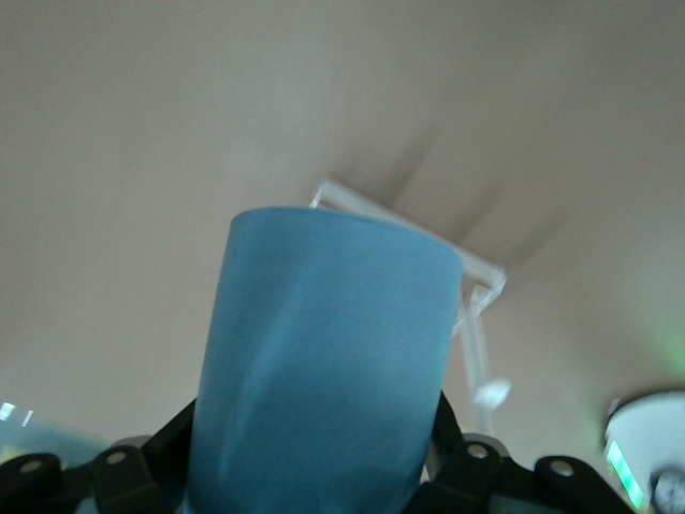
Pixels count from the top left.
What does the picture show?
A blue, cup-like object stands between black gripper parts, with a clear frame behind it and a pale, plain surface filling the background.
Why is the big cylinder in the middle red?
It isn't red; it's blue.
which is nearer, point [37, 84] or the point near [470, 290]
Point [37, 84] sits closer.
how far is the point near [470, 290] from point [457, 488] in real life
Looks like 16.0 inches.
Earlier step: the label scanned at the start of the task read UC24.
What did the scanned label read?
UC24
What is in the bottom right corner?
A rounded white object with a glowing green strip
